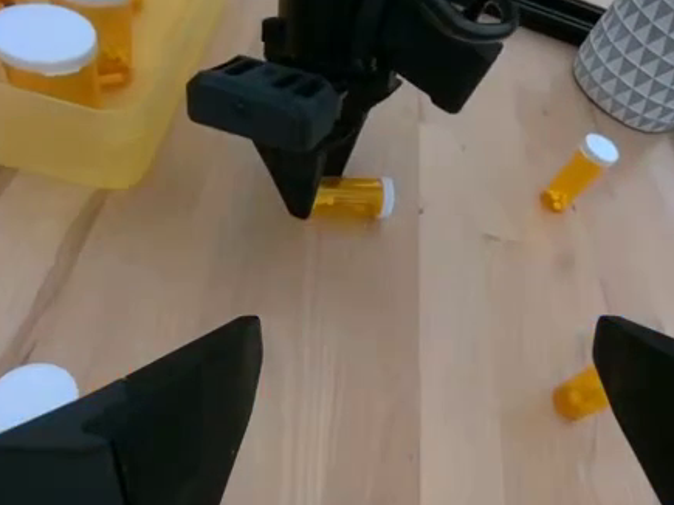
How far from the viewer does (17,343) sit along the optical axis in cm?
23.7

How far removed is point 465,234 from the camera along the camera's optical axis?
0.339m

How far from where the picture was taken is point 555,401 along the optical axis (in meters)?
0.283

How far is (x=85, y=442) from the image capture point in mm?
59

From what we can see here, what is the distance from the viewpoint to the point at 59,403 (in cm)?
17.1

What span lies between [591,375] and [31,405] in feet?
0.836

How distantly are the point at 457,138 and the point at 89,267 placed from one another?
276 millimetres

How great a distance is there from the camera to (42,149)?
26.5 cm

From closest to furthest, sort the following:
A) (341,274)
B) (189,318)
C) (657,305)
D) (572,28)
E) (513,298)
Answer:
(189,318), (341,274), (513,298), (657,305), (572,28)

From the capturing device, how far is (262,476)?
0.228 meters

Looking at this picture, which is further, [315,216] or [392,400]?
[315,216]

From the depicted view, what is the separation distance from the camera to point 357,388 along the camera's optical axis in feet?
0.857

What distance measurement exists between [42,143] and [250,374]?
22.1cm

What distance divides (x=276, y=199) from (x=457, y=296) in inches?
5.05

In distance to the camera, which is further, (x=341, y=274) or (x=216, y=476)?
(x=341, y=274)

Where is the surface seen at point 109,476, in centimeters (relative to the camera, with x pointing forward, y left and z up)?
(6.0, 2.6, -2.6)

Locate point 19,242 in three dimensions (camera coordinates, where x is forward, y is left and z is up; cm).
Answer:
(26.3, 15.8, 0.5)

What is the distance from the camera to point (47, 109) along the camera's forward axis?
0.785ft

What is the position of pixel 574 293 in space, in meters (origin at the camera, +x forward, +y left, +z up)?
(0.333, -0.164, -0.028)

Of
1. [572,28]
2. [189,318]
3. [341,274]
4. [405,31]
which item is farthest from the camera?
[572,28]

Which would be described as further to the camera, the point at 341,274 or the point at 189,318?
the point at 341,274

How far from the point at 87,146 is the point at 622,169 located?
0.417 m

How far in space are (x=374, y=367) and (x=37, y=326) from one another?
162 millimetres
